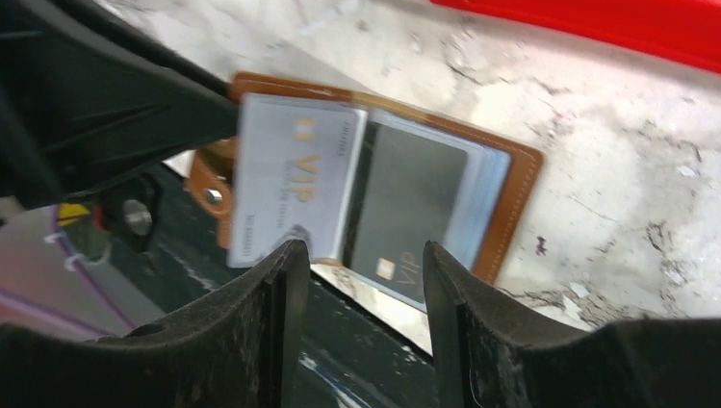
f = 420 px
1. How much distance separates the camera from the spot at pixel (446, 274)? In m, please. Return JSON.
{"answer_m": 0.107}
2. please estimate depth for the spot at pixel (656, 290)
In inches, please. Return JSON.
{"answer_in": 6.8}
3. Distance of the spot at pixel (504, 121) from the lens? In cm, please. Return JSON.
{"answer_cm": 18.6}
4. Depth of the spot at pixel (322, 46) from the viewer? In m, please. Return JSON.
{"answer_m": 0.222}
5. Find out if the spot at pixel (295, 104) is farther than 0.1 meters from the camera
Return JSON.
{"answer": true}
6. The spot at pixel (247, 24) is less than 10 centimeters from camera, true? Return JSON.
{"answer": false}
